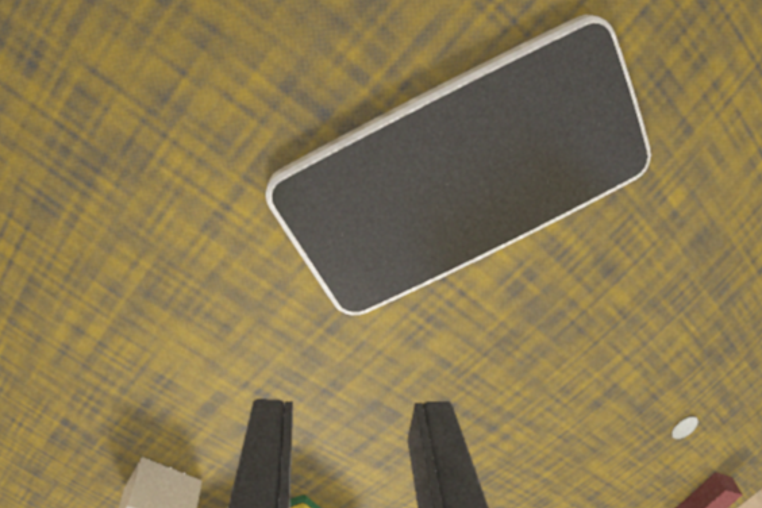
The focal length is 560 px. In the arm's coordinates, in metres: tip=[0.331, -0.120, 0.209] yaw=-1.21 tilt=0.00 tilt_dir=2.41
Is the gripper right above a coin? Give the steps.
Coin: at (684, 427)
Going straight down, the gripper lands at: (336, 191)
Error right in the image ≈ 0.228 m
Error up in the image ≈ -0.150 m
Image right, in the arm's axes = (cos(yaw), sin(yaw)) = (cos(-1.21), sin(-1.21)) = (0.353, -0.936)
Image up, in the arm's axes = (-sin(yaw), cos(yaw)) = (0.936, 0.353)
Move = error right × image right + error up × image up = 0.228 × (0.353, -0.936) + (-0.150) × (0.936, 0.353) = (-0.060, -0.266) m
Target = tip + move = (0.331, -0.120) + (-0.060, -0.266) = (0.271, -0.386) m
Length of the move = √((-0.060)² + (-0.266)²) = 0.273 m
Lined up (within 0.02 m)? 0.273 ≥ 0.02, so no
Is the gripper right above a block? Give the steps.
Block: at (157, 507)
Going straight down, the gripper lands at: (336, 191)
Error right in the image ≈ -0.087 m
Error up in the image ≈ -0.174 m
Image right, in the arm's axes = (cos(yaw), sin(yaw)) = (cos(-1.21), sin(-1.21)) = (0.353, -0.936)
Image up, in the arm's axes = (-sin(yaw), cos(yaw)) = (0.936, 0.353)
Move = error right × image right + error up × image up = -0.087 × (0.353, -0.936) + (-0.174) × (0.936, 0.353) = (-0.194, 0.020) m
Target = tip + move = (0.331, -0.120) + (-0.194, 0.020) = (0.137, -0.100) m
Length of the move = √((-0.194)² + 0.020²) = 0.195 m
Lined up (within 0.02 m)? 0.195 ≥ 0.02, so no
